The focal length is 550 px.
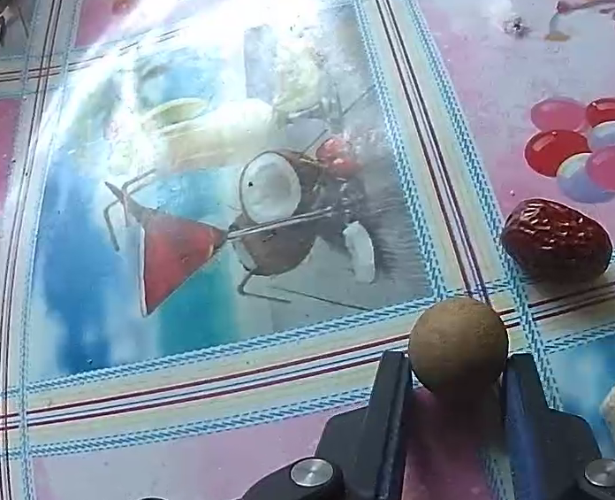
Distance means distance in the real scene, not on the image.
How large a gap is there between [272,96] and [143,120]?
0.05m

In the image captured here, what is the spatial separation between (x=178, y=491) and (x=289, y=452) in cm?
3.2

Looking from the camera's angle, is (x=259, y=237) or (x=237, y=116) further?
(x=237, y=116)

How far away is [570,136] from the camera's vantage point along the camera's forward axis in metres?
0.15

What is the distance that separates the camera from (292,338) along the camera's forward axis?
0.14 meters

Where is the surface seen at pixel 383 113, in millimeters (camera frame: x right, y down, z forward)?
(23, -43, 169)

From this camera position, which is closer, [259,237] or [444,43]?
[259,237]

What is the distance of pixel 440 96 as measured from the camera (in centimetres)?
16.8

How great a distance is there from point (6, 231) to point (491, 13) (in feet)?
0.65

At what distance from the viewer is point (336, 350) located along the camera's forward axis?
13.7 cm

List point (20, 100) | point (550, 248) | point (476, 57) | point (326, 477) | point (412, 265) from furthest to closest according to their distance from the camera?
point (20, 100) → point (476, 57) → point (412, 265) → point (550, 248) → point (326, 477)

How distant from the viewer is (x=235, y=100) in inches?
7.25

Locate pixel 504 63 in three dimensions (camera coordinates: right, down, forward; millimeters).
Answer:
(65, -65, 170)

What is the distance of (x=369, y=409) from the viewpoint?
0.10m

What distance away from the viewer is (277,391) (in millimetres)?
136

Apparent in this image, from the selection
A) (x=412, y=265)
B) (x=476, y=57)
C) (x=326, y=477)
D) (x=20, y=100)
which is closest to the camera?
(x=326, y=477)

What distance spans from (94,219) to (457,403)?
12.8 cm

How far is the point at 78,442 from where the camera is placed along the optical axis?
0.14m

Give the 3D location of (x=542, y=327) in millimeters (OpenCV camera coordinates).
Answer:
(59, 20, 128)

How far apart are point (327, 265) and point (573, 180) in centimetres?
7.6

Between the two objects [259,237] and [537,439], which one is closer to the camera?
[537,439]

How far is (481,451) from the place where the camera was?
11.8 cm

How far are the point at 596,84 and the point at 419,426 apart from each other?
12.7cm
